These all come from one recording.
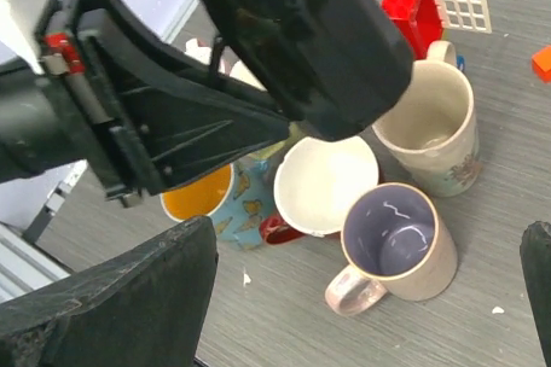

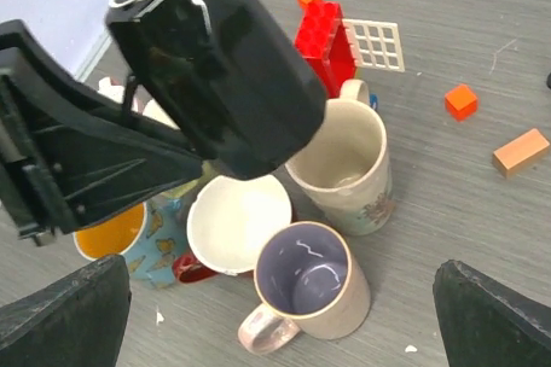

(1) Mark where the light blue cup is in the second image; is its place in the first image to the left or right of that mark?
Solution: right
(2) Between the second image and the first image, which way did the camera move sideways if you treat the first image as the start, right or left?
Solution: right
